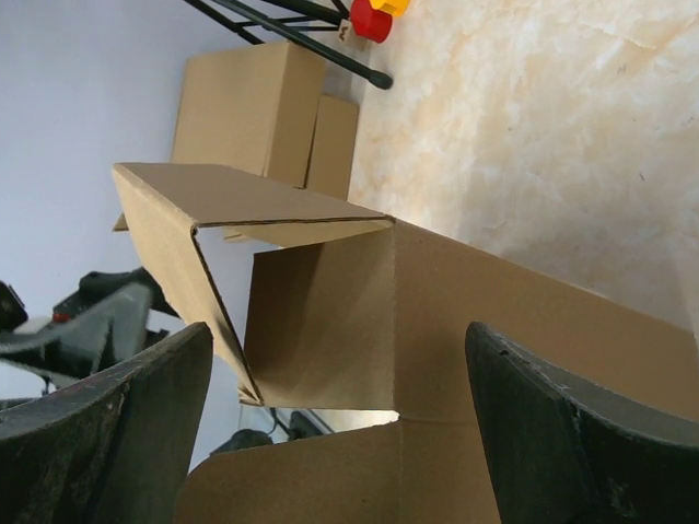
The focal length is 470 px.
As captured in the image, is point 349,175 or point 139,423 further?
point 349,175

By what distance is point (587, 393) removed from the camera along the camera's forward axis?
0.090 metres

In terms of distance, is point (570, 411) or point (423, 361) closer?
point (570, 411)

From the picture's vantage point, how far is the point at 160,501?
0.105 m

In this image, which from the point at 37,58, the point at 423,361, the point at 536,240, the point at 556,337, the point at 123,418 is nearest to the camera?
the point at 123,418

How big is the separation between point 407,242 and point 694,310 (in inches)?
9.80

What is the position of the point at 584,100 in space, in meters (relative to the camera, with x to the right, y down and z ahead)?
(0.185, -0.127, 0.368)

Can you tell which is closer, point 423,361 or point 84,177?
point 423,361

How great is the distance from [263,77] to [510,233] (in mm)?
362

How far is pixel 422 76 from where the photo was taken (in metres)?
0.534

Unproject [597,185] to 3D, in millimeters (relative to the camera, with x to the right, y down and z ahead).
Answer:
(188, -58, 356)

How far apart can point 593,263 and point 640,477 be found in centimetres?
32.9

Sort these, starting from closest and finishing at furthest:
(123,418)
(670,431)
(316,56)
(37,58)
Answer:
(670,431) → (123,418) → (316,56) → (37,58)

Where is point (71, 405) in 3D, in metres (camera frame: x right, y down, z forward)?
(-0.048, 0.025, 0.081)

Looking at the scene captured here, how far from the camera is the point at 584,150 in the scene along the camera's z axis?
0.366 m

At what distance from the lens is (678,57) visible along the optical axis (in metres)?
0.314

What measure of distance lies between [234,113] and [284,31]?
0.419ft

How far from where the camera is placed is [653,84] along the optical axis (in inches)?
12.84

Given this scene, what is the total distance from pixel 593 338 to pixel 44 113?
28.88 inches

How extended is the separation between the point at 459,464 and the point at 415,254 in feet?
0.226

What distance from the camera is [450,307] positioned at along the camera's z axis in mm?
159

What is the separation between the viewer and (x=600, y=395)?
9.0 cm

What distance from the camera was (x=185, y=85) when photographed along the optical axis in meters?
0.725
